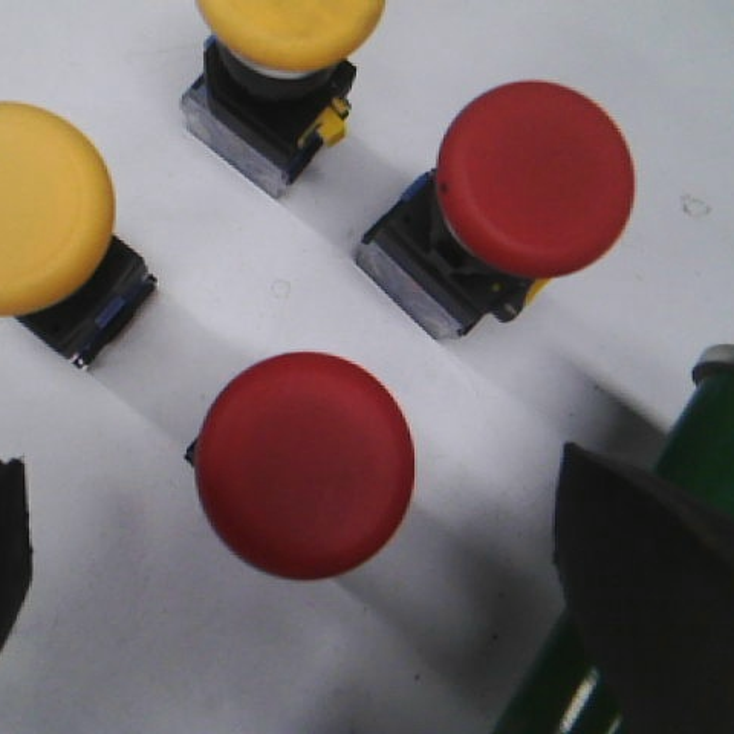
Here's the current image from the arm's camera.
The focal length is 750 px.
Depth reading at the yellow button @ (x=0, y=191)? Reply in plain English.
The camera is 13.0 centimetres from the yellow button @ (x=0, y=191).

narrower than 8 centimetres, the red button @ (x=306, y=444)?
yes

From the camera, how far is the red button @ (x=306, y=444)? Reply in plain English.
Its depth is about 12.8 centimetres.

